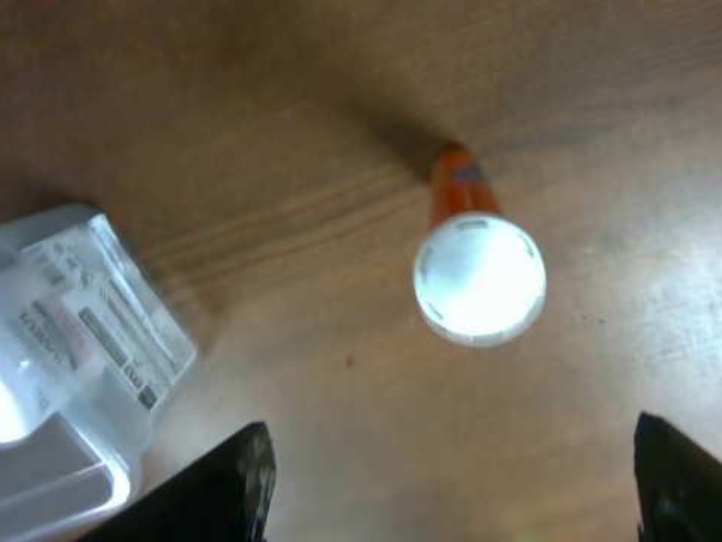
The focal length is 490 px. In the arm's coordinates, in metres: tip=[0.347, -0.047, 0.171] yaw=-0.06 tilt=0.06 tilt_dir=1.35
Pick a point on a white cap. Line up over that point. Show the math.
White cap: at (480, 271)
Going straight down, the gripper lands at: (433, 337)
Gap right in the picture ≈ 0.013 m
Gap up in the picture ≈ 0.021 m
Picture right, in the arm's axes = (cos(yaw), sin(yaw)) = (cos(-0.06), sin(-0.06)) = (0.998, -0.060)
Picture up, in the arm's axes = (-sin(yaw), cos(yaw)) = (0.060, 0.998)
Move = gap right × picture right + gap up × picture up = 0.013 × (0.998, -0.060) + 0.021 × (0.060, 0.998) = (0.014, 0.020) m
New position = tip + move = (0.347, -0.047) + (0.014, 0.020) = (0.361, -0.027) m
Distance to move = √(0.014² + 0.020²) = 0.024 m
Lined up already (within 0.02 m)? 0.024 ≥ 0.02, so no
